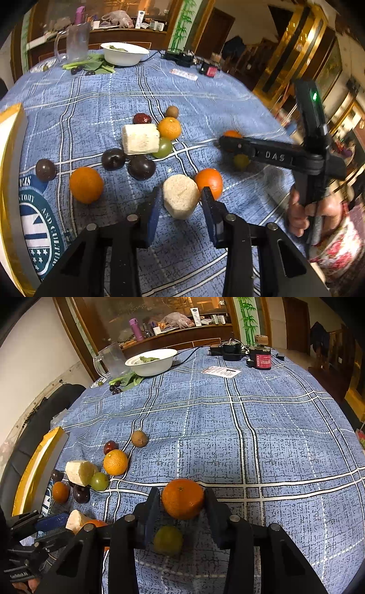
the pale cut fruit chunk @ (180, 198) camera distance:
0.117 metres.
the spot at (210, 90) camera range:
0.352 metres.
camera-to-spot at (177, 95) distance:
0.284 metres.
z offset the spot at (276, 92) from the spot at (243, 203):
1.513 metres.
the spot at (250, 175) vs the spot at (193, 183) farther:
The spot at (250, 175).
the spot at (87, 109) z-depth:
0.184 metres.
line length the spot at (210, 90) to the spot at (243, 203):
0.305 metres.
